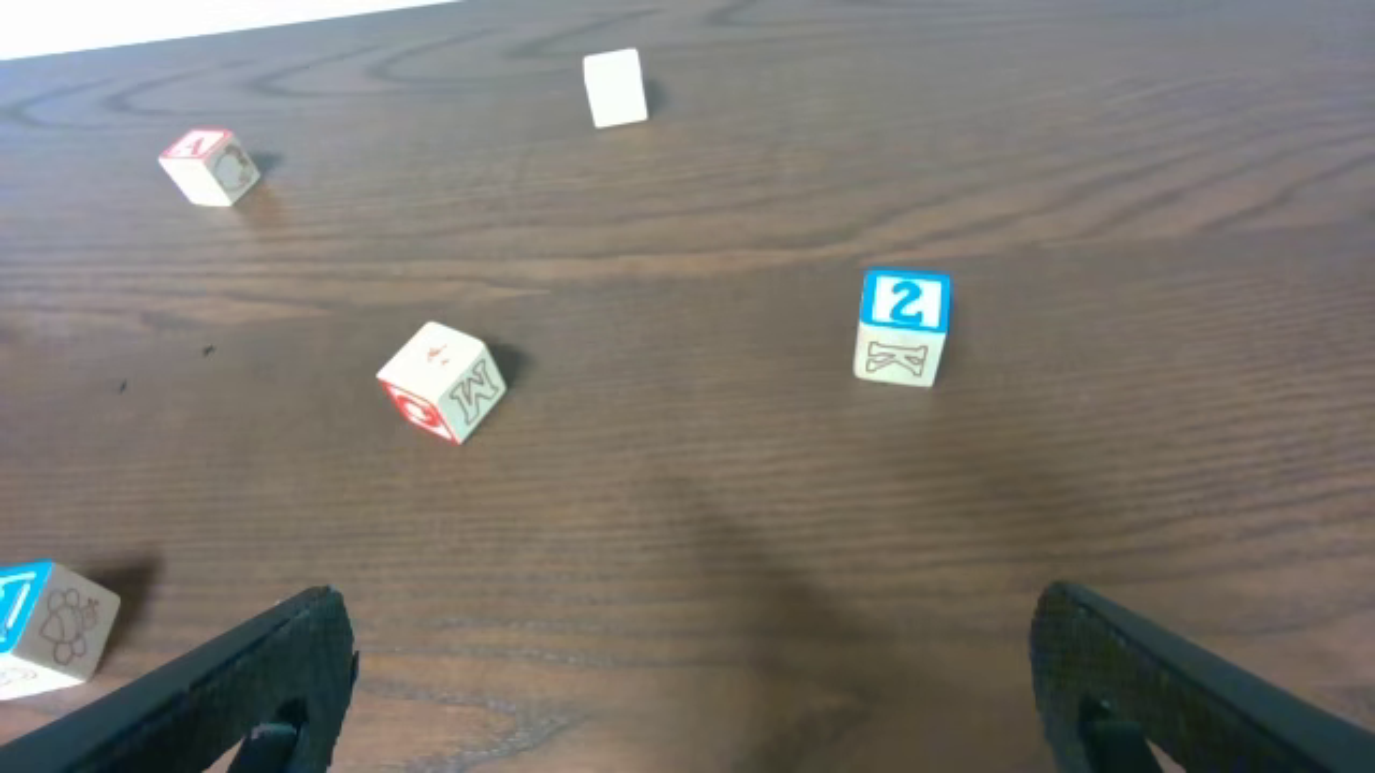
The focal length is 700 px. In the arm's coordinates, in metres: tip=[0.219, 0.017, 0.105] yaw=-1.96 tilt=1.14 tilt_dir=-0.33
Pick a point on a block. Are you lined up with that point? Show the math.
Block: pixel (59, 608)
Where the gripper would land if it went straight down: below the image
Gap right in the image ≈ -0.210 m
Gap up in the image ≈ 0.051 m
Image right, in the arm's axes = (cos(yaw), sin(yaw)) = (cos(-1.96), sin(-1.96)) = (-0.379, -0.925)
Image up, in the arm's axes = (-sin(yaw), cos(yaw)) = (0.925, -0.379)
Move = gap right × image right + gap up × image up = -0.210 × (-0.379, -0.925) + 0.051 × (0.925, -0.379) = (0.127, 0.175) m
Target = tip + move = (0.219, 0.017) + (0.127, 0.175) = (0.346, 0.192) m
Distance to move = √(0.127² + 0.175²) = 0.216 m
Lined up (within 0.02 m)? 0.216 ≥ 0.02, so no
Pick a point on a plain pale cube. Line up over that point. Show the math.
Plain pale cube: pixel (613, 78)
Where the gripper would land if it went straight down: below the image
Gap right in the image ≈ -0.051 m
Gap up in the image ≈ 0.345 m
Image right, in the arm's axes = (cos(yaw), sin(yaw)) = (cos(-1.96), sin(-1.96)) = (-0.379, -0.925)
Image up, in the arm's axes = (-sin(yaw), cos(yaw)) = (0.925, -0.379)
Move = gap right × image right + gap up × image up = -0.051 × (-0.379, -0.925) + 0.345 × (0.925, -0.379) = (0.338, -0.084) m
Target = tip + move = (0.219, 0.017) + (0.338, -0.084) = (0.557, -0.067) m
Distance to move = √(0.338² + (-0.084)²) = 0.348 m
Already lined up (within 0.02 m)? 0.348 ≥ 0.02, so no
